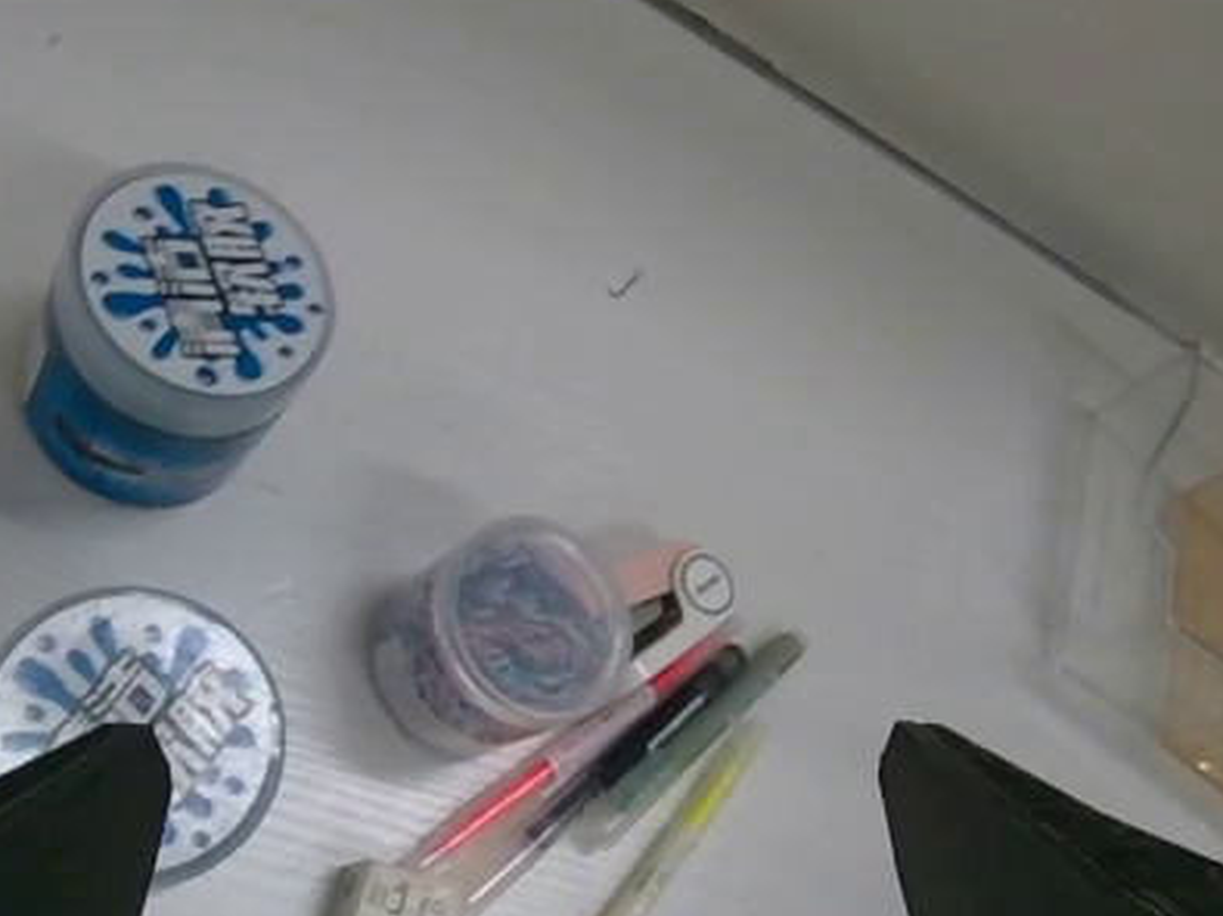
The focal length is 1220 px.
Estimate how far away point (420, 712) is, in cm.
34.2
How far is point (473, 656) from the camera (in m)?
0.32
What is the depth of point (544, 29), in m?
0.47
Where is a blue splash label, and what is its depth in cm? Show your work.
Pixel: (203, 274)
Edge pixels: (114, 190), (298, 374)
Size in pixels = √((298 - 114)² + (374 - 190)²) = 260 px
Real size ≈ 5.9 cm
Distance = focal length × real size / size in pixels = 1220 × 5.9 / 260 = 27.7 cm
